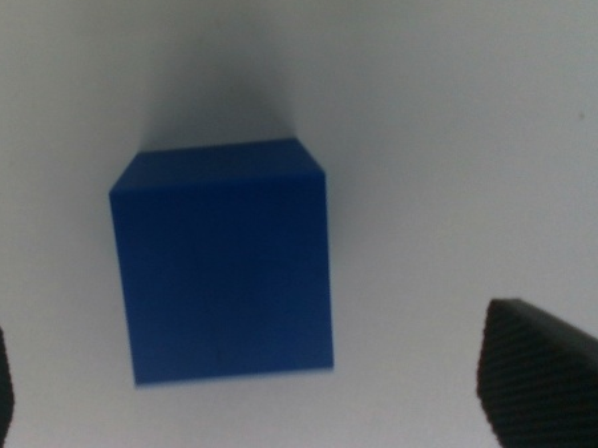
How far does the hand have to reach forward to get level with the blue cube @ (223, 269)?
Approx. 2.6 cm.
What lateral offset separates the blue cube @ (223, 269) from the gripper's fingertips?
Left: 0.3 cm.
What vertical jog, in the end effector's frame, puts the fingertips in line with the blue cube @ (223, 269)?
Up: 0.6 cm.
